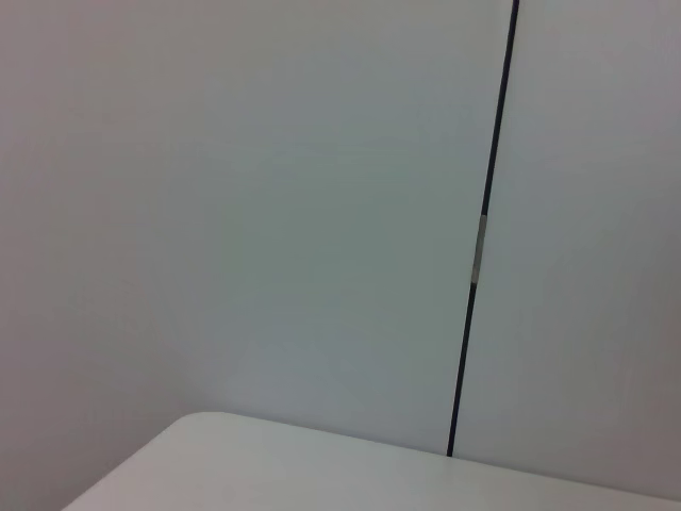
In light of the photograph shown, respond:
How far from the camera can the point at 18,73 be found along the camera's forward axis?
1.538ft

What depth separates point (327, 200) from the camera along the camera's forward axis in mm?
438

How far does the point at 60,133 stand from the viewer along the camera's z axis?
469 mm

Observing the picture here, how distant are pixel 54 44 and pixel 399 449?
14.70 inches

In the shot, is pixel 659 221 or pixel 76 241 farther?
pixel 76 241

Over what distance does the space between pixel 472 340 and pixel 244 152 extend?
7.90 inches

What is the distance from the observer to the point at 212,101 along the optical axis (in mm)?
442

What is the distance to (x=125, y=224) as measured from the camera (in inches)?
18.48

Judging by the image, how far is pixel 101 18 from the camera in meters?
0.45

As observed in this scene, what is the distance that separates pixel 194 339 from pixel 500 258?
0.736 ft

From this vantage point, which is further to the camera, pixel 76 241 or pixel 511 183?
pixel 76 241

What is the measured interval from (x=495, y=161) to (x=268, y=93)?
156mm

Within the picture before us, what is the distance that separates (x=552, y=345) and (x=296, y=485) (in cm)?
18.8

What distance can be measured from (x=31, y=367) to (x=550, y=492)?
0.39 m

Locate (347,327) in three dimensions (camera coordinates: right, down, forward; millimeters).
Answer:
(10, 48, 450)

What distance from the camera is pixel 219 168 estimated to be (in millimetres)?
448

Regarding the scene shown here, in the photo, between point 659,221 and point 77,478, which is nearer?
point 659,221

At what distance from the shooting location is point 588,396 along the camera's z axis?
0.43 meters

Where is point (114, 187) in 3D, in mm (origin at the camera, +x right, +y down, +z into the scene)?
(-157, -50, 467)

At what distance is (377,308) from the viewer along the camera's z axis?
1.458ft

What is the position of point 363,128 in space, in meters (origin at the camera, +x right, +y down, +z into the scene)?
(0.020, -0.086, 0.427)
